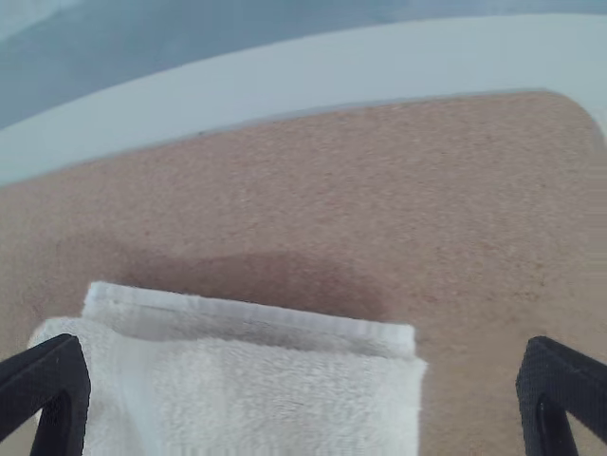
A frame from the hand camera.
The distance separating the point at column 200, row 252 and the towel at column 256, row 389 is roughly 10 centimeters.
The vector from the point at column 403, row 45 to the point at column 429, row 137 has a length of 6 centimeters.
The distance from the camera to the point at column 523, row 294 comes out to 27 centimeters.
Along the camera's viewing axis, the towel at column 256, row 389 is 24 centimeters out.
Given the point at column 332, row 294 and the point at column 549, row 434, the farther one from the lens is the point at column 332, row 294.
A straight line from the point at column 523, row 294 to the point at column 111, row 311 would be 24 centimeters long.
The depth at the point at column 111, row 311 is 29 centimeters.
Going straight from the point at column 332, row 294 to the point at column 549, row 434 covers 20 centimeters.
